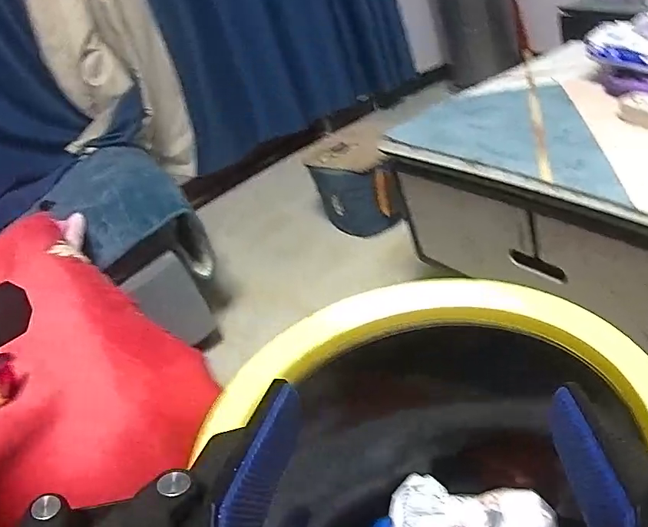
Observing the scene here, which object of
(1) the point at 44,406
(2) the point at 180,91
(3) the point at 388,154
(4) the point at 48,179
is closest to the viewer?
(1) the point at 44,406

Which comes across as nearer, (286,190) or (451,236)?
(451,236)

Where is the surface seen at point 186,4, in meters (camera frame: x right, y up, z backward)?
(-0.595, 1.008, -1.625)

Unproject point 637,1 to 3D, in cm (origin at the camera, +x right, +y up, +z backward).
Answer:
(111.4, 101.8, -127.8)

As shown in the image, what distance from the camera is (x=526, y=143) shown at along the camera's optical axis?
639 millimetres

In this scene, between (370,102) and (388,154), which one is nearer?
(388,154)

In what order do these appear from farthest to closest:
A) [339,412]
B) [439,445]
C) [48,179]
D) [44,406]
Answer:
[48,179]
[439,445]
[339,412]
[44,406]

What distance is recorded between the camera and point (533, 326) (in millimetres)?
274

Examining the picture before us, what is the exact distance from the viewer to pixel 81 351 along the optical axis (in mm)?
302

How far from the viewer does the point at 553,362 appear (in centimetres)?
27.1

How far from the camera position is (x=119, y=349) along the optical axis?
0.301 m

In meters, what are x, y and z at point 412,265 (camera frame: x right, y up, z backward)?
(0.230, -0.005, -1.210)

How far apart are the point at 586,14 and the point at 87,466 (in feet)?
6.024

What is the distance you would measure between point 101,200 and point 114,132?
0.620 meters

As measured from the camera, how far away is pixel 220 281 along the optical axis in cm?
150.1

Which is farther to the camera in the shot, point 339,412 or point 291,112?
point 291,112

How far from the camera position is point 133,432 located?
0.238 meters

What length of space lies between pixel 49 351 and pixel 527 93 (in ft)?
2.813

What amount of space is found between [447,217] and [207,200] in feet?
4.987

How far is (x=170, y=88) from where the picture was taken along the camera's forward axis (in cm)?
176.9

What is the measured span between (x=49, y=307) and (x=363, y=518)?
1.135 ft

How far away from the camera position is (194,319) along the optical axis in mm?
1183

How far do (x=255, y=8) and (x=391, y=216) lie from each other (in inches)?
44.49
